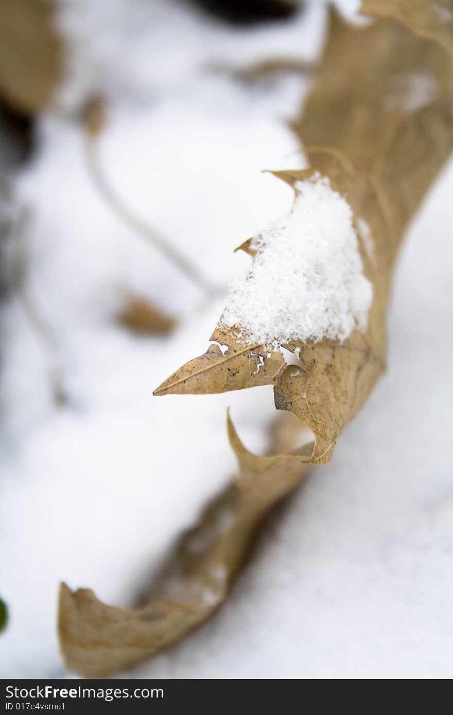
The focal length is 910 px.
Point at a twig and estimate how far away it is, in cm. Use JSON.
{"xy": [138, 223], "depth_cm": 22.5}
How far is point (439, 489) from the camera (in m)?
0.182
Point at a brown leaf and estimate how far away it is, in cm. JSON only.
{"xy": [183, 575], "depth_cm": 18.6}
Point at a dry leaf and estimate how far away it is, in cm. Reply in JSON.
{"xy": [383, 190], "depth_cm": 17.8}
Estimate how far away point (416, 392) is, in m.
0.192
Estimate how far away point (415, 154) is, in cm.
18.5
